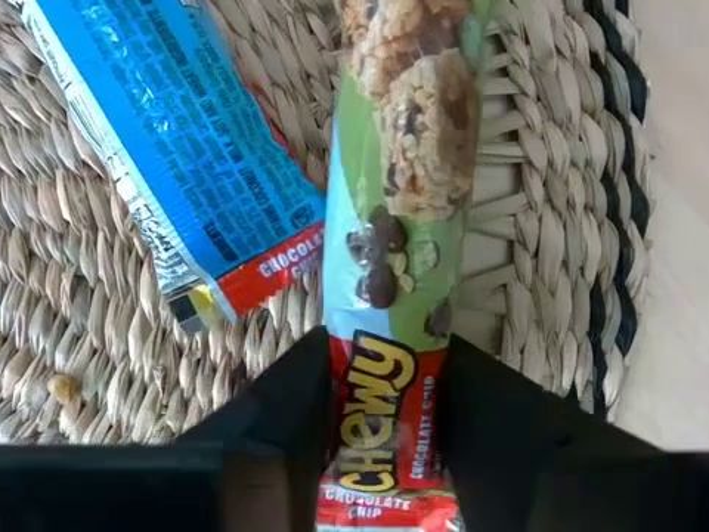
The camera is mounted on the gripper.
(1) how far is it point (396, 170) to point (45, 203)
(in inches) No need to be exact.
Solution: 3 inches
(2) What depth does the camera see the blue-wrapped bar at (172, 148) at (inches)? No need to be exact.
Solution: 3 inches
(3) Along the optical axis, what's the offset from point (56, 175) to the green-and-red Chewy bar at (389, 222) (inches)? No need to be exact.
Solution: -1 inch
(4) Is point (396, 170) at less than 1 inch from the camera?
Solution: nope
